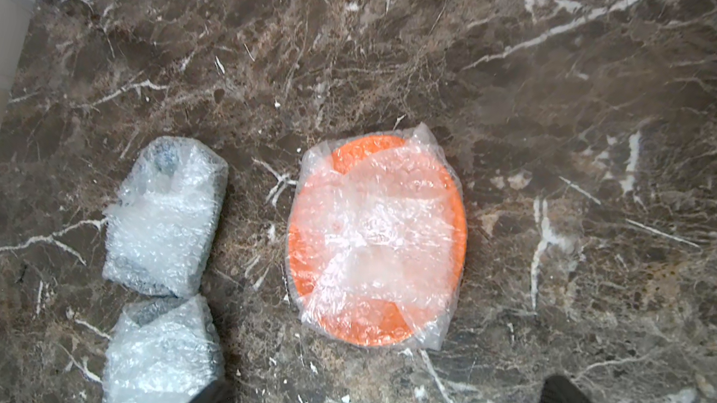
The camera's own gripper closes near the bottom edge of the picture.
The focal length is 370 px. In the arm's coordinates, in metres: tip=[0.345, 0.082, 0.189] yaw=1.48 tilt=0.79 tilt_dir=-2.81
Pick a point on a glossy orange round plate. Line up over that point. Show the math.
Glossy orange round plate: pixel (313, 256)
Going straight down, the gripper lands at: (487, 329)
Offset right in the picture ≈ -0.123 m
Offset up in the picture ≈ 0.047 m
Picture right, in the arm's axes = (cos(yaw), sin(yaw)) = (cos(1.48), sin(1.48)) = (0.091, 0.996)
Picture up, in the arm's axes = (-sin(yaw), cos(yaw)) = (-0.996, 0.091)
Move = offset right × picture right + offset up × picture up = -0.123 × (0.091, 0.996) + 0.047 × (-0.996, 0.091) = (-0.058, -0.118) m
Goal = tip + move = (0.345, 0.082) + (-0.058, -0.118) = (0.287, -0.036) m
Length of the move = √((-0.058)² + (-0.118)²) = 0.131 m
Lined up before moving (within 0.02 m)? 0.131 ≥ 0.02, so no
